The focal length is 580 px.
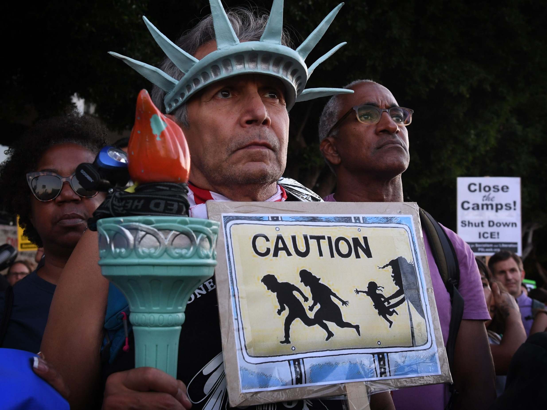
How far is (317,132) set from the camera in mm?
10844

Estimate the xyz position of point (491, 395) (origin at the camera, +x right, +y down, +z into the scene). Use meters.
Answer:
(0.92, 0.80, 2.45)

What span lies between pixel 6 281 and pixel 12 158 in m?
0.92

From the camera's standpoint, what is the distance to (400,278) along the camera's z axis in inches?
69.7

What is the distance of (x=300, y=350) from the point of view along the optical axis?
158cm

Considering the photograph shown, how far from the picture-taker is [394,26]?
8828mm

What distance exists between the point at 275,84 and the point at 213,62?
271mm

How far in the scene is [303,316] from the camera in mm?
1621

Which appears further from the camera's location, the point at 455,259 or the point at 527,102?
the point at 527,102

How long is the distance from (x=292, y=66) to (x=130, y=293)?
0.96m

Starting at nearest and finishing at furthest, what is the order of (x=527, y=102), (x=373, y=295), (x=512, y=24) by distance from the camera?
(x=373, y=295), (x=512, y=24), (x=527, y=102)

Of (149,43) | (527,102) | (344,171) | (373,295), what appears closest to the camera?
(373,295)

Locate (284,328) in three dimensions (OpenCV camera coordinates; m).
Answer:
(0.03, 0.34, 1.59)

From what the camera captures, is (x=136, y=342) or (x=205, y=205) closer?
(x=136, y=342)

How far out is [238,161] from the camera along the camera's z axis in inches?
74.6

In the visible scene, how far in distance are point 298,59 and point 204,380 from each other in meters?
1.03

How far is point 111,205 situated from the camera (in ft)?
4.33

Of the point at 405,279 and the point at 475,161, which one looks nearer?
the point at 405,279

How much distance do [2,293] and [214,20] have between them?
4.67 ft

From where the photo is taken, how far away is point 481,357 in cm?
247

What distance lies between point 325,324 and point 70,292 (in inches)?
28.1

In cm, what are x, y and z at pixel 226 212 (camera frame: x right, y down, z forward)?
(-13, 2, 167)

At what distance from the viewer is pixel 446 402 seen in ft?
8.06
